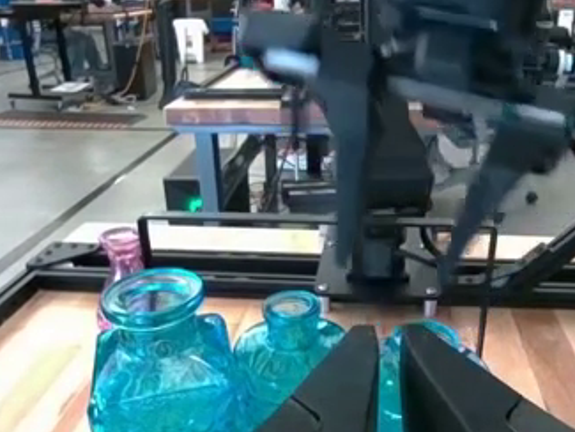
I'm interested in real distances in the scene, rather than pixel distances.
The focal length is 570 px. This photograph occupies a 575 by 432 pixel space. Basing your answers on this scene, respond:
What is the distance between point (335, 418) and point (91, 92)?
19.856 feet

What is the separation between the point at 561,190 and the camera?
3.29 metres

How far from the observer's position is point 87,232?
2.545 ft

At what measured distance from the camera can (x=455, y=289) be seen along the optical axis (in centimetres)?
56.3

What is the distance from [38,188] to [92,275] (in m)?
3.33

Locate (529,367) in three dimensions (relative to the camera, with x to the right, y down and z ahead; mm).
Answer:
(210, 131, 470)

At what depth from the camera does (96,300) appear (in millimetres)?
613

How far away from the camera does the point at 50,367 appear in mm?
507

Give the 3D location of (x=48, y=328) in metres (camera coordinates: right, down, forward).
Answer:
(-0.227, 0.109, 0.565)

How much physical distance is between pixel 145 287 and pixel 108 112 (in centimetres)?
559.5

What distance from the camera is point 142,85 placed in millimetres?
5676

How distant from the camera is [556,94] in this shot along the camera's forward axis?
0.22m

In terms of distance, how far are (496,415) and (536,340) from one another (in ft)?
1.61

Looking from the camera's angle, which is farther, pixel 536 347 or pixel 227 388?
pixel 536 347

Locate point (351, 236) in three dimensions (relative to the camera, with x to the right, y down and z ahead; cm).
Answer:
(2.8, 0.9, 24.6)

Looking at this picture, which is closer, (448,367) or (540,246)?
(448,367)

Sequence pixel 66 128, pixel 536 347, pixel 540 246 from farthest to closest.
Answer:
1. pixel 66 128
2. pixel 540 246
3. pixel 536 347

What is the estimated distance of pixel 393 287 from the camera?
22.41 inches

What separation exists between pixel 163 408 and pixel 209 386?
2.2 centimetres

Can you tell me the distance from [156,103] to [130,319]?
5.75m

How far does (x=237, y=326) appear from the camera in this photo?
554 millimetres

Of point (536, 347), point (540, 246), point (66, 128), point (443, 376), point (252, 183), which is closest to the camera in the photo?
point (443, 376)
